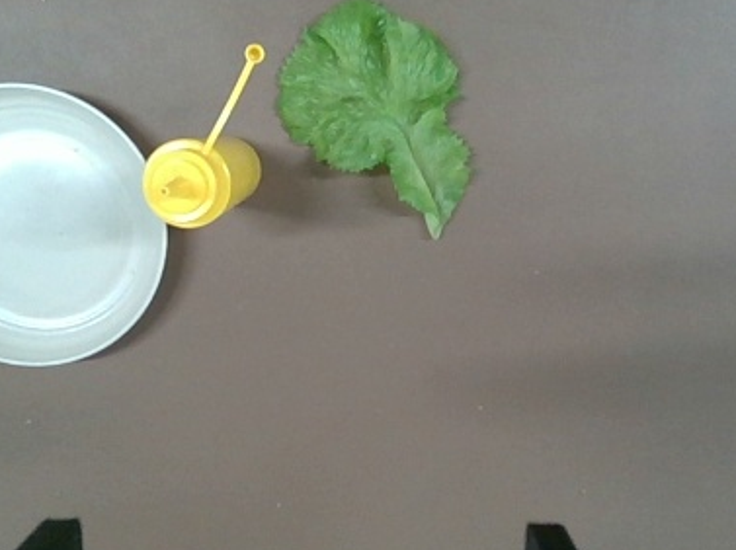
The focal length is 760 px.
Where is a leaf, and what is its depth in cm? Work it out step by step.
Location: (369, 78)
Edge pixels: (300, 45), (466, 157)
Apparent size = sqrt((466 - 300)^2 + (157 - 45)^2) = 200 px
True size: about 13.9 cm
Depth = focal length * true size / apparent size = 760 * 13.9 / 200 = 52.8 cm
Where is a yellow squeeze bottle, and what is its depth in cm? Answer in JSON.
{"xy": [196, 180], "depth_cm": 39.4}
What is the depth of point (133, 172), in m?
0.53
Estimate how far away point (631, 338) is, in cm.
56.3
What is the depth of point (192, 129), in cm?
53.5
